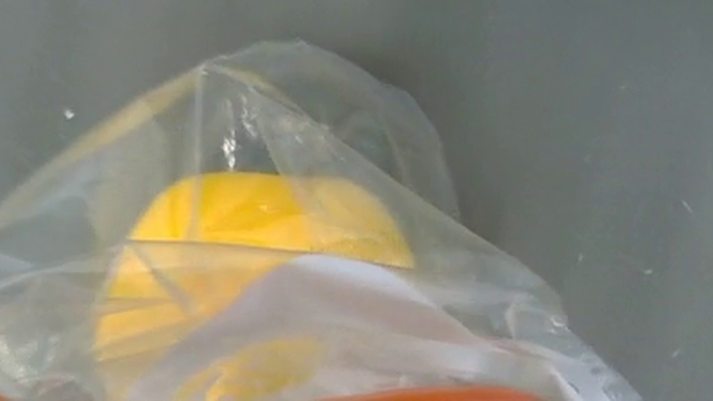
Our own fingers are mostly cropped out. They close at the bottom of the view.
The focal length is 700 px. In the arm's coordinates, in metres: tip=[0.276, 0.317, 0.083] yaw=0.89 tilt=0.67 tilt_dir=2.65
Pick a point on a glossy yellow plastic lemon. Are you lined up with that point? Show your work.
Glossy yellow plastic lemon: at (251, 242)
Spot straight below the gripper: (314, 309)
Offset right in the image ≈ -0.011 m
Offset up in the image ≈ 0.027 m
Image right, in the arm's axes = (cos(yaw), sin(yaw)) = (cos(0.89), sin(0.89)) = (0.629, 0.777)
Image up, in the arm's axes = (-sin(yaw), cos(yaw)) = (-0.777, 0.629)
Move = offset right · image right + offset up · image up = -0.011 · (0.629, 0.777) + 0.027 · (-0.777, 0.629) = (-0.028, 0.008) m
New position = tip + move = (0.276, 0.317) + (-0.028, 0.008) = (0.248, 0.325) m
Length of the move = √((-0.028)² + 0.008²) = 0.029 m
Lined up (within 0.02 m)? 0.029 ≥ 0.02, so no
